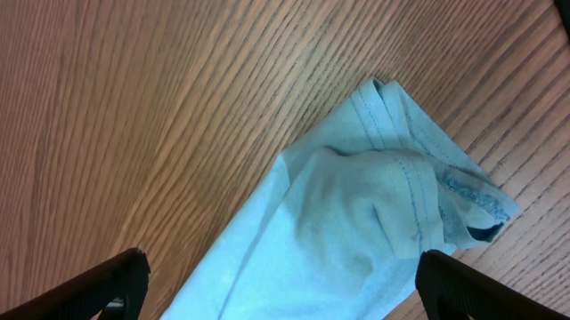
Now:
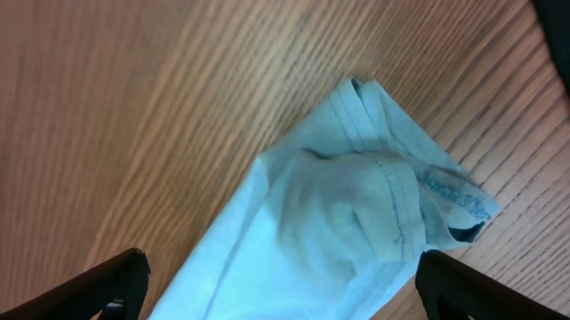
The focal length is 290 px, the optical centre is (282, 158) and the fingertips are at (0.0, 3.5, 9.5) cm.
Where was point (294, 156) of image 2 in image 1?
[315, 152]
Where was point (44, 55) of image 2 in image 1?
[81, 54]
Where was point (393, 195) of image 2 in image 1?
[412, 192]
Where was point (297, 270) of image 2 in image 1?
[315, 264]
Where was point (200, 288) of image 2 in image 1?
[220, 280]
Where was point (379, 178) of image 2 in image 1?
[399, 175]
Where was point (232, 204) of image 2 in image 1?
[254, 198]
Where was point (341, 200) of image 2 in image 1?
[361, 196]
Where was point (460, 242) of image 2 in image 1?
[478, 241]
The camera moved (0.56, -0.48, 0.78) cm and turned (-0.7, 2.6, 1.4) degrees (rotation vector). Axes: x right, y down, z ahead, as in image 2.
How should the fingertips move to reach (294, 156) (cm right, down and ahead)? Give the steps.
Match in image 1: (315, 152)
Lens distortion: small
With the camera's turn undone = (315, 152) rotated by (0.7, -2.6, -1.4) degrees = (302, 148)
Parallax in x = 302 − 294 = 8 px, too small to triangulate
Estimated depth ≈ 17.5 cm
Right of the camera = (x − centre x) × depth ÷ focal length = (294 − 282) × 17.5 ÷ 290 = 0.7 cm
Down from the camera = (y − centre y) × depth ÷ focal length = (156 − 158) × 17.5 ÷ 290 = -0.1 cm
Offset = (right, down, depth) − fingertips = (0.7, -0.1, 17.5) − (0.0, 3.5, 9.5) = (0.7, -3.6, 8.0) cm
Between the fingers? no
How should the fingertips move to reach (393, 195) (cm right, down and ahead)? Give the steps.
Match in image 1: (412, 192)
Lens distortion: small
With the camera's turn undone = (412, 192) rotated by (0.7, -2.6, -1.4) degrees = (397, 185)
Parallax in y = 185 − 195 = -10 px
Pixels from centre = 185 − 158 = 27 px
Depth = (focal length × move down − pixels from centre × move ahead) ÷ parallax = (290 × (-0.48) − 27 × 0.78) ÷ (-10) = (-139.2 − 21.06) ÷ (-10) = -160.26 ÷ (-10) = 16.0 cm
Right of the camera = (x − centre x) × depth ÷ focal length = (393 − 282) × 16.0 ÷ 290 = 6.1 cm
Down from the camera = (y − centre y) × depth ÷ focal length = (195 − 158) × 16.0 ÷ 290 = 2.0 cm
Offset = (right, down, depth) − fingertips = (6.1, 2.0, 16.0) − (0.0, 3.5, 9.5) = (6.1, -1.5, 6.5) cm
Between the fingers? no
